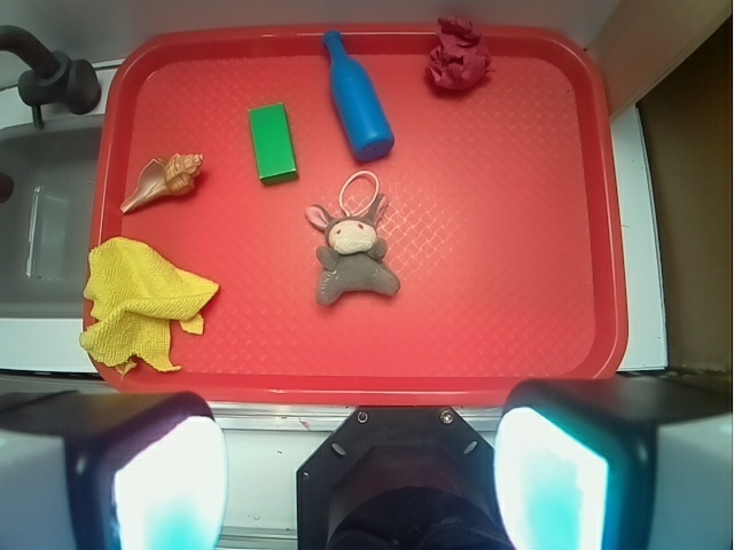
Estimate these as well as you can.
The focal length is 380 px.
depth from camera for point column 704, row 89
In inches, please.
Around 9.7 in.
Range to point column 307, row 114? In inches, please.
Its depth is about 12.4 in.
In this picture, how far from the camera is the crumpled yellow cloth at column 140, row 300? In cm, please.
That's 27.6 cm.
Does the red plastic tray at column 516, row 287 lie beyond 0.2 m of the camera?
yes
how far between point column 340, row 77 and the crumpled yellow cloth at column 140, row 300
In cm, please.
About 23.0 cm.
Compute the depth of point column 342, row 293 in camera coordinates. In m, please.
About 0.286 m.
